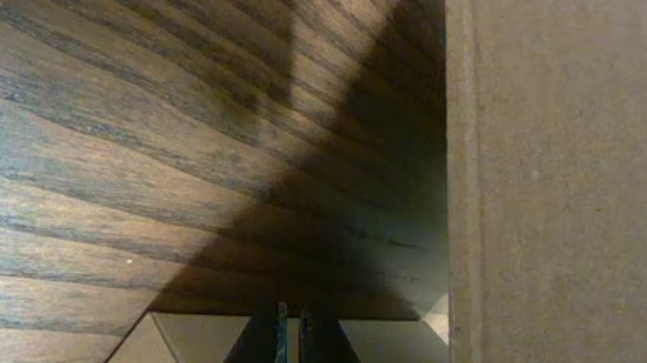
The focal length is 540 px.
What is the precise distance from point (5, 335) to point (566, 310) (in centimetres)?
10.3

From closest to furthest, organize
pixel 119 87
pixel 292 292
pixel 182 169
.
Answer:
pixel 119 87
pixel 182 169
pixel 292 292

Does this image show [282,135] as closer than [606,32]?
No

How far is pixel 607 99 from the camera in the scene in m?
0.09

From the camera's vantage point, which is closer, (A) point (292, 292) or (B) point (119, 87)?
(B) point (119, 87)

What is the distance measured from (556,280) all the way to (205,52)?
0.07m

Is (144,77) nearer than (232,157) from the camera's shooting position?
Yes

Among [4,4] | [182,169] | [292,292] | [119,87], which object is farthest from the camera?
[292,292]

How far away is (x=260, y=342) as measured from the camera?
0.08 meters

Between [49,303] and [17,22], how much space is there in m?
0.06

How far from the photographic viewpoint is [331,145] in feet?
0.48

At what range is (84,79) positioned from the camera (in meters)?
0.09

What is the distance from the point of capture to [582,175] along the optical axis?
0.289ft

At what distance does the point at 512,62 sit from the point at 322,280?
0.364ft

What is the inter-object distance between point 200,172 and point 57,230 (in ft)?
0.10

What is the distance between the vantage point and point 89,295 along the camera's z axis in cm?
11.7

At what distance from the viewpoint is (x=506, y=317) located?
86 millimetres

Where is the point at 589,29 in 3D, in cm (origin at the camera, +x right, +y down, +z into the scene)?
(4.5, -2.6, 9.2)

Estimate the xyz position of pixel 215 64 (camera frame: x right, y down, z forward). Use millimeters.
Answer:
(-21, -23, 105)

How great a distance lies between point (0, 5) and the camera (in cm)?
7.4

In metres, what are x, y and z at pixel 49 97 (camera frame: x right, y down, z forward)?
(-0.046, -0.014, 0.087)

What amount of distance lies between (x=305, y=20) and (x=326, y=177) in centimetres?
5.2

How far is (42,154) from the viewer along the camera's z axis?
0.09m
